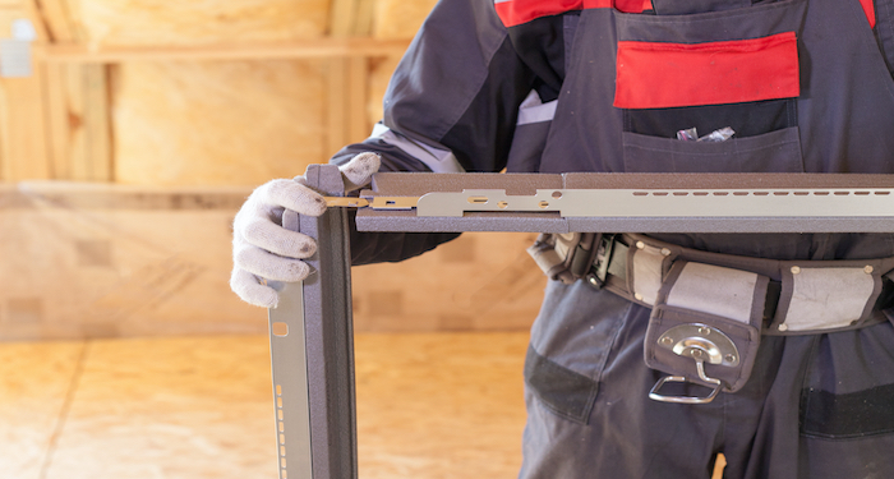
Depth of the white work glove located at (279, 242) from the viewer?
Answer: 626mm.
